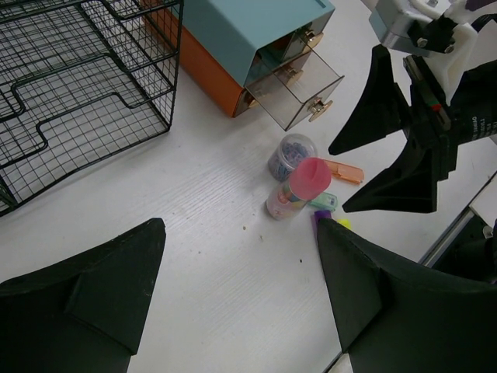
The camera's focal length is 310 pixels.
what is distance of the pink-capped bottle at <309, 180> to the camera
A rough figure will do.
Approximately 33 cm.

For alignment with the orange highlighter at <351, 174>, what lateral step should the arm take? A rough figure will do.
Estimate: 17 cm to the right.

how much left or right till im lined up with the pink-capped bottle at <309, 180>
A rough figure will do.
Should be 7 cm to the right.

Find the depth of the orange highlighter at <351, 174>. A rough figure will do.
Depth: 50 cm.

